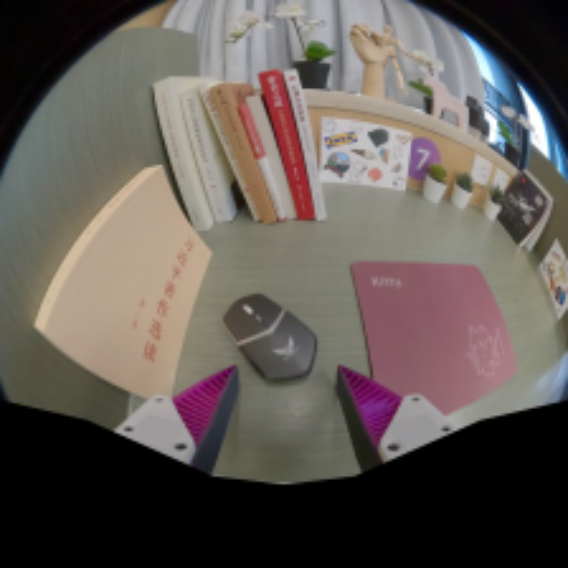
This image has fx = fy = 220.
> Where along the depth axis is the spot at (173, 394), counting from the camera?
~18.7 cm
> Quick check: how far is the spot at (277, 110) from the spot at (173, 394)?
~35.2 cm
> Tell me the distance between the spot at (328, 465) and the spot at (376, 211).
~39.9 cm
